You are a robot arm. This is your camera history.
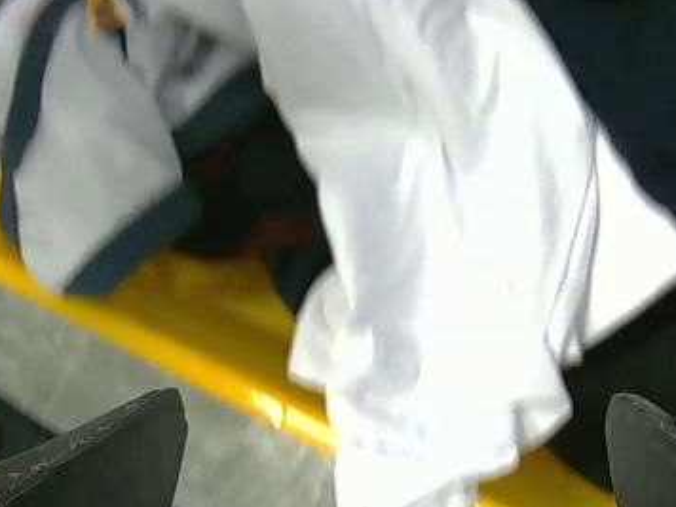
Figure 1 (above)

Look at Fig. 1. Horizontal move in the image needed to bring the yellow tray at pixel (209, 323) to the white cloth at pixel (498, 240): right.
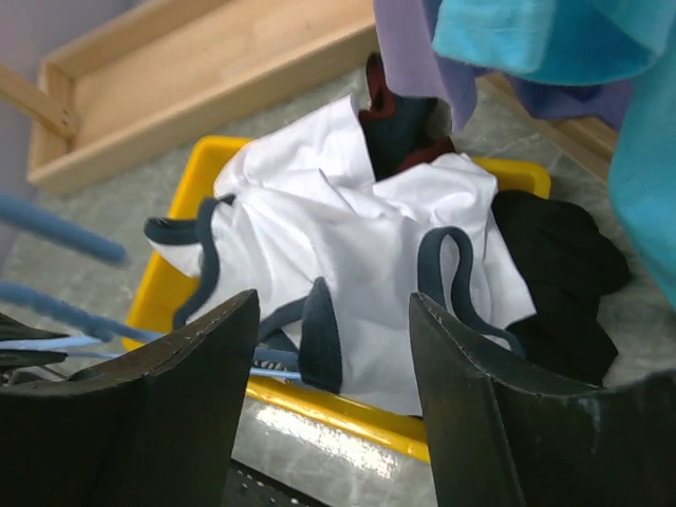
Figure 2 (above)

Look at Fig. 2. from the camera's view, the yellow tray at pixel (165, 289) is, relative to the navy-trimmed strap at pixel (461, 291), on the left.
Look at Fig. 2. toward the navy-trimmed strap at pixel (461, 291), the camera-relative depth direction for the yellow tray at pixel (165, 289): closer
